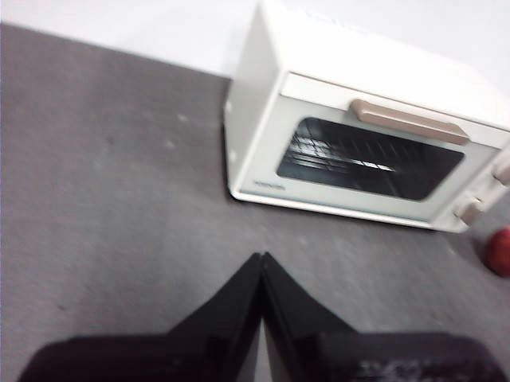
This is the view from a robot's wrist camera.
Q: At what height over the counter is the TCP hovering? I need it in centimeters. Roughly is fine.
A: 22
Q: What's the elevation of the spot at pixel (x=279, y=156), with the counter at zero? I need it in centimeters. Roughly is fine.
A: 10
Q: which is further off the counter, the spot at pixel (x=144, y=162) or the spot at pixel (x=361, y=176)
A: spot at pixel (x=361, y=176)
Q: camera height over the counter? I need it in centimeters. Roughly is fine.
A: 32
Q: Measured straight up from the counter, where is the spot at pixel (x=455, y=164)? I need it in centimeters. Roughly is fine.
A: 14
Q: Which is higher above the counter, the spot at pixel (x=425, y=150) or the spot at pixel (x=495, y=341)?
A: spot at pixel (x=425, y=150)
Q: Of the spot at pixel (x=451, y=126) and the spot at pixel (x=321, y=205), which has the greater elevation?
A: spot at pixel (x=451, y=126)
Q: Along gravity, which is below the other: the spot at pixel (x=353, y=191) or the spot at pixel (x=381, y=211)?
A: spot at pixel (x=381, y=211)
